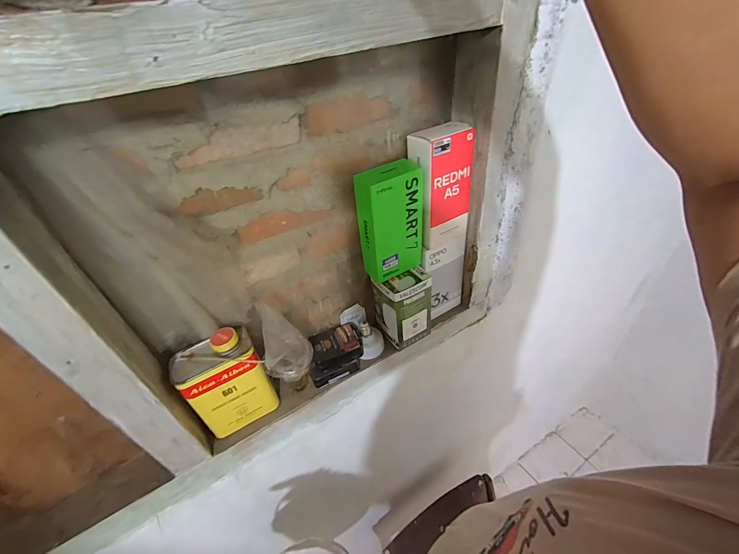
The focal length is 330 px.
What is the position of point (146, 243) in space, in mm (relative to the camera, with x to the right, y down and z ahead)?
(-275, -41, 411)

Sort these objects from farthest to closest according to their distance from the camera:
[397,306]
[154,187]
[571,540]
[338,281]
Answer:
[338,281], [397,306], [154,187], [571,540]

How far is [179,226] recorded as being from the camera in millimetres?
423

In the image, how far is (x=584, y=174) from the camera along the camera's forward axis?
1.368 meters

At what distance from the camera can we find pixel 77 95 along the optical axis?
0.251 m

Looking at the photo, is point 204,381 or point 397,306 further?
point 397,306

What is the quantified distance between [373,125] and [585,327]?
175.7cm

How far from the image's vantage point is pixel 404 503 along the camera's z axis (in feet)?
3.886

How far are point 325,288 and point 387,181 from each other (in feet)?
0.878

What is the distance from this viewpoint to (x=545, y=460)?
6.386 ft

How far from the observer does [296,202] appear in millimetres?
535

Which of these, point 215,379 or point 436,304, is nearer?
point 215,379

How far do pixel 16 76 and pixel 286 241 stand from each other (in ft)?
1.177

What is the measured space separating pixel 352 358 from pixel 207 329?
251mm

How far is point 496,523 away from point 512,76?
0.565m

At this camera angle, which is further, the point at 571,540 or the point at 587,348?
the point at 587,348

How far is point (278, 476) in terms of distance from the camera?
67.0 centimetres

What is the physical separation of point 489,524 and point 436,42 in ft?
2.092

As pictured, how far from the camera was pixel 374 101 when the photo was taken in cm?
48.6

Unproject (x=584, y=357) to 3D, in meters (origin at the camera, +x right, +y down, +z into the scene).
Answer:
(1.194, 0.445, 1.855)

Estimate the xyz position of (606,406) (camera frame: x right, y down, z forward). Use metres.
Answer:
(1.372, 0.748, 1.927)

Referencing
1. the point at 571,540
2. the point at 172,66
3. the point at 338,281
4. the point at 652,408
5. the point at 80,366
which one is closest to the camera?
the point at 571,540

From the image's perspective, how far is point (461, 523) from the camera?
459 millimetres
